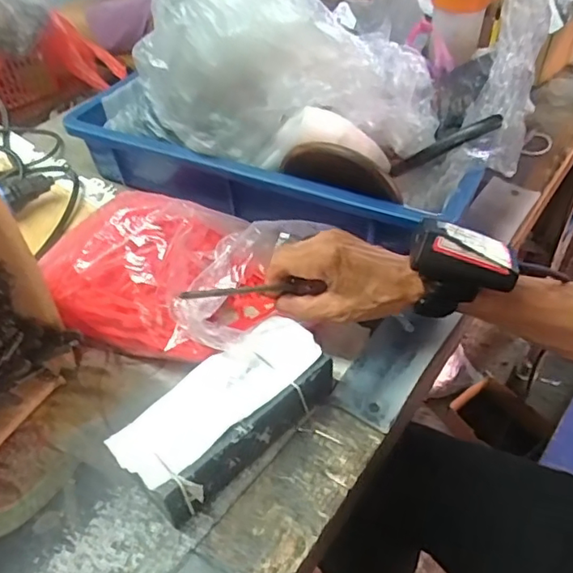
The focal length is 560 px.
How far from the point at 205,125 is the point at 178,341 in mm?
218

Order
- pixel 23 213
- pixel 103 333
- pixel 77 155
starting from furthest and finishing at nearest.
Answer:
pixel 77 155 → pixel 23 213 → pixel 103 333

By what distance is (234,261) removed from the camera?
43.2 centimetres

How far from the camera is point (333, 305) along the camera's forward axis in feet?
1.328

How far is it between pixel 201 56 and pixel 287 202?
14.5cm

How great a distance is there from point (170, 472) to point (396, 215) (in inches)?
10.46

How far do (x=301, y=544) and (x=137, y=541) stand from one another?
0.349 ft

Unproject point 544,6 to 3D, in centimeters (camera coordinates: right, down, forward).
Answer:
(25.5, -27.7, 55.7)

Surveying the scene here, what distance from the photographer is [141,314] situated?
1.477 feet

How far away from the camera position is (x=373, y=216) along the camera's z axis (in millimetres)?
475

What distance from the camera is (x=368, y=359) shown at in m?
0.450

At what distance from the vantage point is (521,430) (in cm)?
109.0

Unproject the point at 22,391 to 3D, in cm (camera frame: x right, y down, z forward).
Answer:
(-20.6, 8.2, 43.8)

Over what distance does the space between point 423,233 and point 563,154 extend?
38.7 cm

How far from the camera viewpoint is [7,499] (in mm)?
390

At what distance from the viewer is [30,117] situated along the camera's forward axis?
100.3 cm

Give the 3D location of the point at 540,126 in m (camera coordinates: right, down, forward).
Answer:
(0.305, -0.192, 0.677)

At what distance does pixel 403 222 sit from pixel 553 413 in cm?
80.6

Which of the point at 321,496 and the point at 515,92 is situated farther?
the point at 515,92

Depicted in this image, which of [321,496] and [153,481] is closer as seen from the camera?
[153,481]

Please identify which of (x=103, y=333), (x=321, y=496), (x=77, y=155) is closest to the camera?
(x=321, y=496)

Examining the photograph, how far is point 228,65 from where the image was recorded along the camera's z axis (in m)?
0.478

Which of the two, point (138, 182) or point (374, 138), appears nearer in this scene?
point (374, 138)
